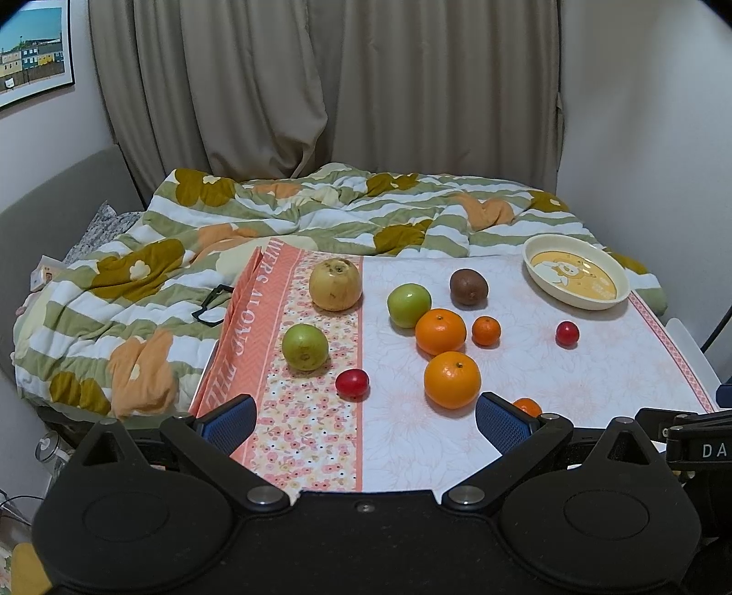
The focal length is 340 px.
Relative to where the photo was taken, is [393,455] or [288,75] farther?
[288,75]

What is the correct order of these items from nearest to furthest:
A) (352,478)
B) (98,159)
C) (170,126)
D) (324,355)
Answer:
(352,478)
(324,355)
(98,159)
(170,126)

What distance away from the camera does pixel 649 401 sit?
0.305 m

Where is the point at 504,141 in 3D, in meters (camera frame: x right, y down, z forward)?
(0.678, -0.869, 1.417)

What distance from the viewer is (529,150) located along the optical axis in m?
1.406

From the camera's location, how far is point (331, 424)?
1.081 ft

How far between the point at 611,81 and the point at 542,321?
3.761ft

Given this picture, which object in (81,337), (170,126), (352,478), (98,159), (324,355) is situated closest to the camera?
(352,478)

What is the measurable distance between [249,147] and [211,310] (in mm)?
909

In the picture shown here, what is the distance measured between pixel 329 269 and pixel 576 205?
134.7 cm

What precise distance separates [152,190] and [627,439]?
6.138 ft

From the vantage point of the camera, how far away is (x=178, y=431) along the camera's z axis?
0.084 meters

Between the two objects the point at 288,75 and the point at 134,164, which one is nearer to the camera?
the point at 288,75

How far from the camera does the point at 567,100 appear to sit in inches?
42.87

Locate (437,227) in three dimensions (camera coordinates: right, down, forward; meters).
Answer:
(0.201, -0.258, 0.931)

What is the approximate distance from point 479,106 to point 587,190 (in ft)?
1.999

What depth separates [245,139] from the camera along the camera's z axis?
128.2cm

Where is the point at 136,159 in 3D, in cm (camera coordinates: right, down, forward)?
(-111.9, -77.6, 125.7)

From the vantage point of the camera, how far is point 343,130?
1372 mm

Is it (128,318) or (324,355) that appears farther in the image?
(128,318)

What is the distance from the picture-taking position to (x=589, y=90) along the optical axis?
3.009 feet

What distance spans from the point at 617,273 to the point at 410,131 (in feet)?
4.052

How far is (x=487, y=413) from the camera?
0.128m
